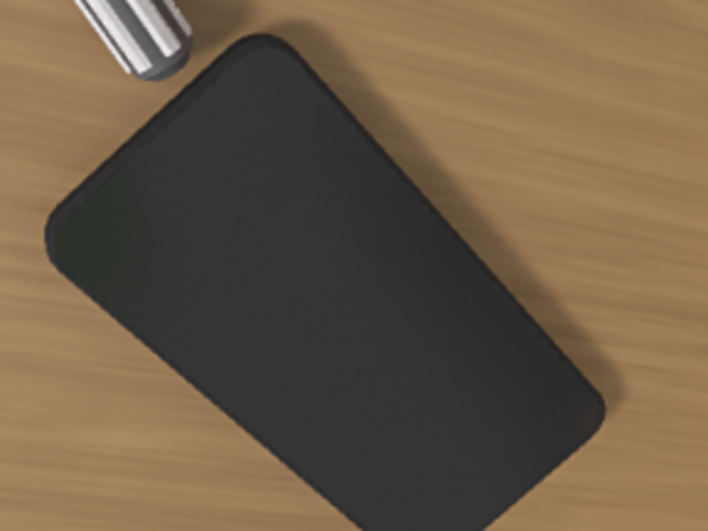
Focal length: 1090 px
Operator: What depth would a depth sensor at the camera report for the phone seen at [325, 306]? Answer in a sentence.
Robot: I'd say 28.0 centimetres.
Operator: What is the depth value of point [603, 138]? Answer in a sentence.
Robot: Point [603, 138] sits about 29.2 centimetres away.
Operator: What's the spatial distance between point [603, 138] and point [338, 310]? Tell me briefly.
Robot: approx 8.5 centimetres
